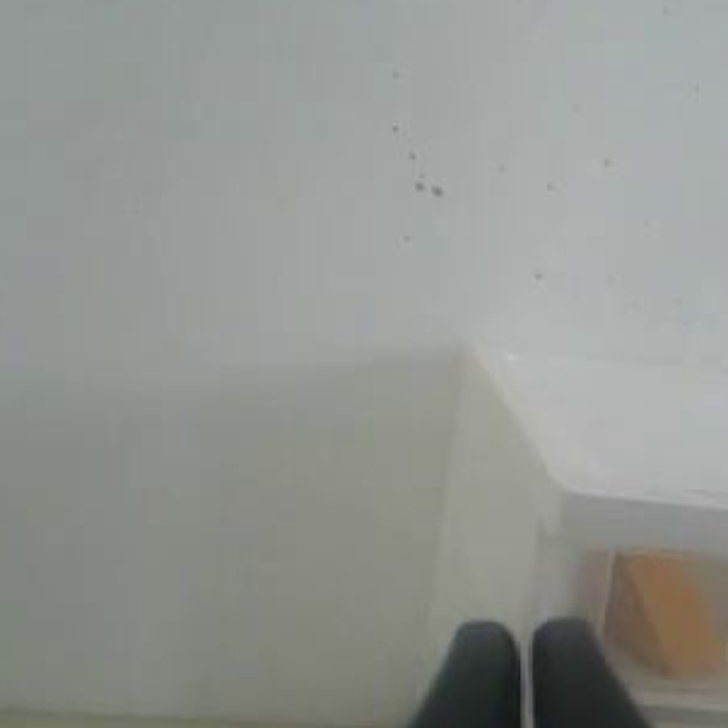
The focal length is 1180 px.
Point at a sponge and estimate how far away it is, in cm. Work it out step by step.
Position in the image: (664, 613)
Edges: (606, 617), (714, 617)
Apparent span = 714 - 606 = 108 px
True span ≈ 4.5 cm
Distance = focal length × true span / apparent span = 1180 × 4.5 / 108 = 49.2 cm
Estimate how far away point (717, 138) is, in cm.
65.8
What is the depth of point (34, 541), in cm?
65.3
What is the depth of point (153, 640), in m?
0.679
